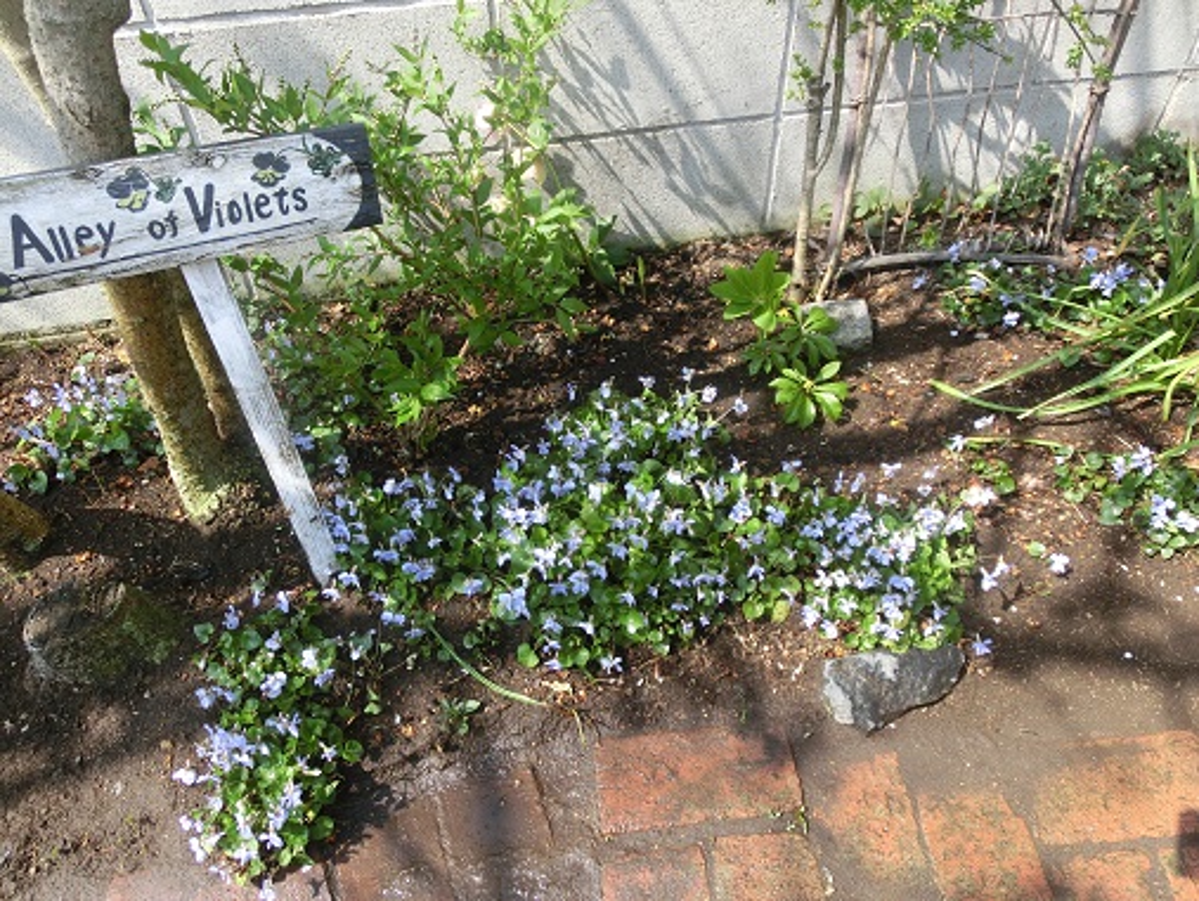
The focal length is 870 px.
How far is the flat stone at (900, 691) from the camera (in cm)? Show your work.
Endpoints: (821, 684), (964, 669)
Real size ≈ 15.6 cm
Size in the image = sqrt((964 - 821)^2 + (684 - 669)^2) = 144 px
Depth = focal length * real size / size in the image = 870 * 15.6 / 144 = 94.2 cm
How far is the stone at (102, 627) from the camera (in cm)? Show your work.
Endpoints: (21, 638), (183, 626)
Real size ≈ 18.2 cm
Size in the image = sqrt((183 - 21)^2 + (638 - 626)^2) = 162 px
Depth = focal length * real size / size in the image = 870 * 18.2 / 162 = 97.7 cm
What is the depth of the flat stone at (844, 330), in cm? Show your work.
Endpoints: (807, 305), (868, 306)
Real size ≈ 8.8 cm
Size in the image = sqrt((868 - 807)^2 + (306 - 305)^2) = 61 px
Depth = focal length * real size / size in the image = 870 * 8.8 / 61 = 125.5 cm
